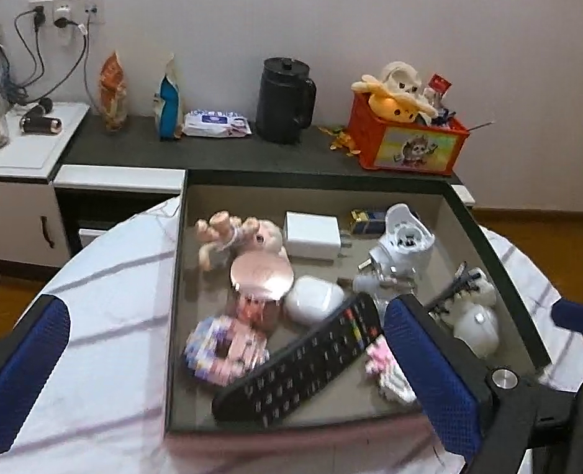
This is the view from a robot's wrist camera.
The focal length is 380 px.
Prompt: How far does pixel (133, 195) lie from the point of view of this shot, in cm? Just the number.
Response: 88.1

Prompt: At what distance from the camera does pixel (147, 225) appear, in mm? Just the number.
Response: 348

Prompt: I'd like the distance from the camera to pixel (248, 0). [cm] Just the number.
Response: 90.8

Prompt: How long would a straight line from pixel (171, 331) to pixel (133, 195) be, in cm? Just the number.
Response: 74.6

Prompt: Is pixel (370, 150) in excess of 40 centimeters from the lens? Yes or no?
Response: yes

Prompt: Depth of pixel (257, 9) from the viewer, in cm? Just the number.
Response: 92.9

